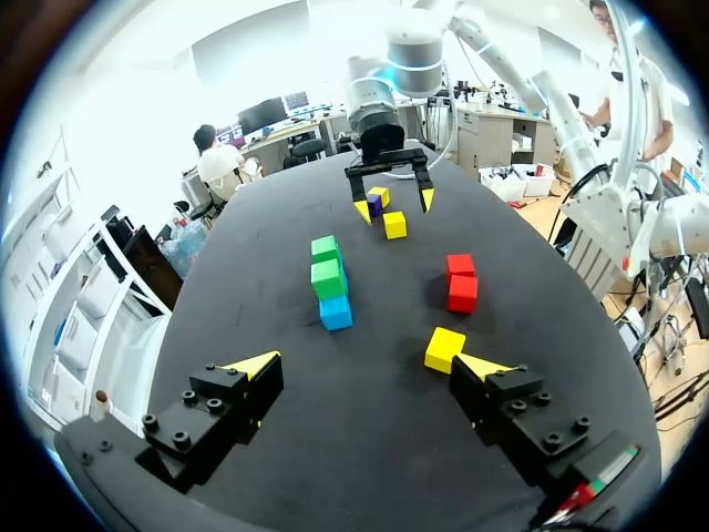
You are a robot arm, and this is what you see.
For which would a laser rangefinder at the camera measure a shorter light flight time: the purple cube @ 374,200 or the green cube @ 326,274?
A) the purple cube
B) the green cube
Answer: B
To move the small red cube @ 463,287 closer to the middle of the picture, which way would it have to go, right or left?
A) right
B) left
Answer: B
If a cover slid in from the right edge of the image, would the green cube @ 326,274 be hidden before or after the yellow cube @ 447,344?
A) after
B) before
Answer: A
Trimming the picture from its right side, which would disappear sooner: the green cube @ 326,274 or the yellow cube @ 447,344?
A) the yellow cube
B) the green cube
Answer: A
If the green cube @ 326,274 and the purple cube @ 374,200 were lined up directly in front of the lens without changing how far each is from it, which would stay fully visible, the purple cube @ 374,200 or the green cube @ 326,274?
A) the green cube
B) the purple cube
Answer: A
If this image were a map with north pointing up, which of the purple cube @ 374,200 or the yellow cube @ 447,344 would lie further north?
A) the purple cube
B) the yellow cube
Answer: A
